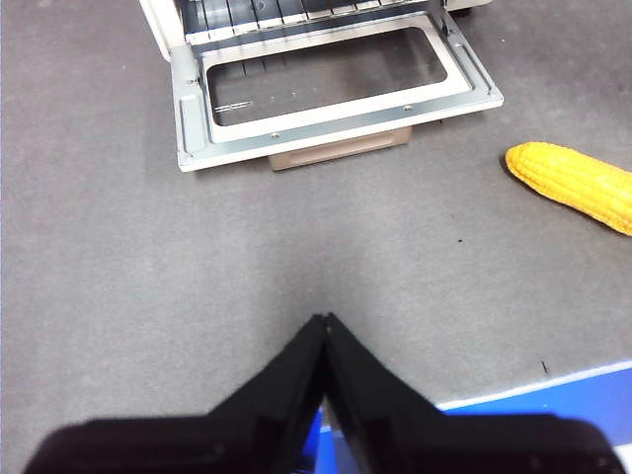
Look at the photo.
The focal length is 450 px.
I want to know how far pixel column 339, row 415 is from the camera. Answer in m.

It's about 0.098 m away.

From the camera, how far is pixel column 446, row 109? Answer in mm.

That's 392 mm.

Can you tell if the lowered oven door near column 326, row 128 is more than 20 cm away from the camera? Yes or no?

Yes.

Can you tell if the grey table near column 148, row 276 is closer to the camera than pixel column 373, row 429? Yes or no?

No.

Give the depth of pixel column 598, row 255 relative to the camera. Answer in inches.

Somewhere near 14.6 in.

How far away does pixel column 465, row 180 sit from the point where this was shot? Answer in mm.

It's about 413 mm away.

